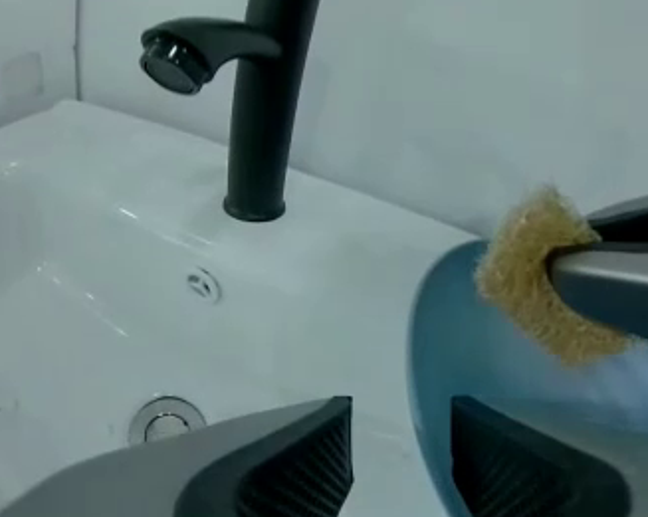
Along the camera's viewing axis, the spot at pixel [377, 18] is 205 millimeters out.
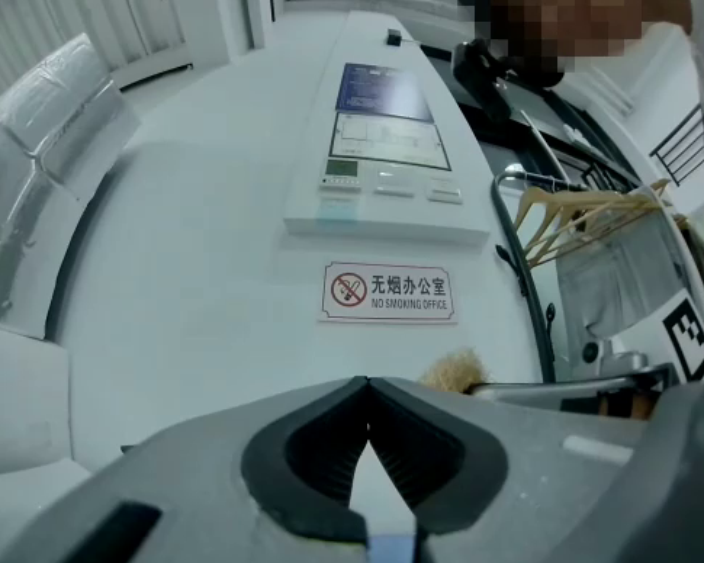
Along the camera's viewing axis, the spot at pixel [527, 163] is 1223 millimeters out.
